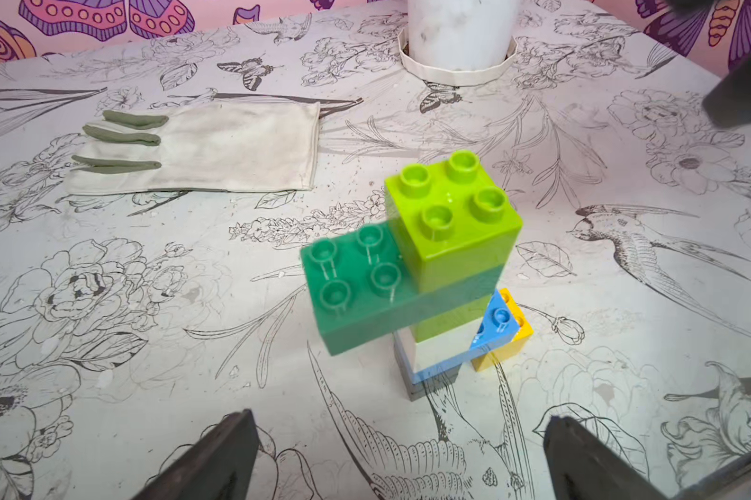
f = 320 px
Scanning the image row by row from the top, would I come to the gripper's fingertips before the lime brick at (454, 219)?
No
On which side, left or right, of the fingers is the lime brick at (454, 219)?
Right
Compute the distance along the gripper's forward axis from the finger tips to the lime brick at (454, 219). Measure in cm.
2.4 cm
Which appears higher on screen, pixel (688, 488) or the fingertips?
The fingertips
